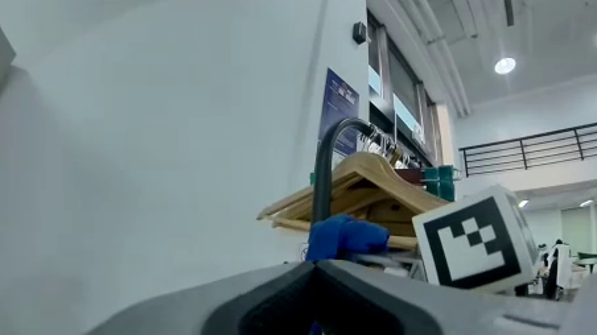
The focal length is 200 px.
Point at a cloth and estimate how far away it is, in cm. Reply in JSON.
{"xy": [349, 236], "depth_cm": 18.7}
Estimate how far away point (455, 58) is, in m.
3.80
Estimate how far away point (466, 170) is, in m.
4.67
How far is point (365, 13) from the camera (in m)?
1.65
